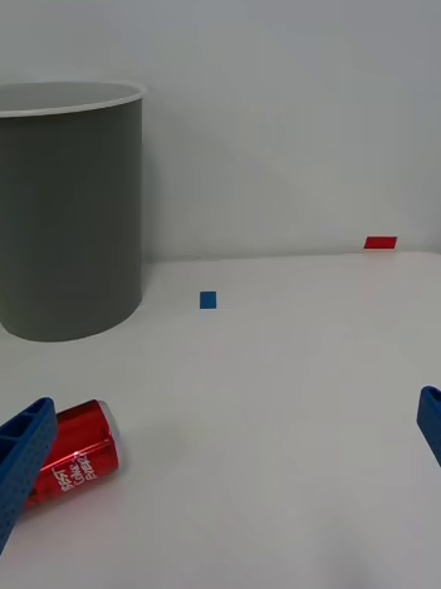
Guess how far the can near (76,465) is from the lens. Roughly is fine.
~0.33 metres.
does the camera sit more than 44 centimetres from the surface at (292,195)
Yes.
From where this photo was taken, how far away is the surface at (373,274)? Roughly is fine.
~0.62 metres.
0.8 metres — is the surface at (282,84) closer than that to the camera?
Yes.
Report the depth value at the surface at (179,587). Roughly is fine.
~0.29 metres.
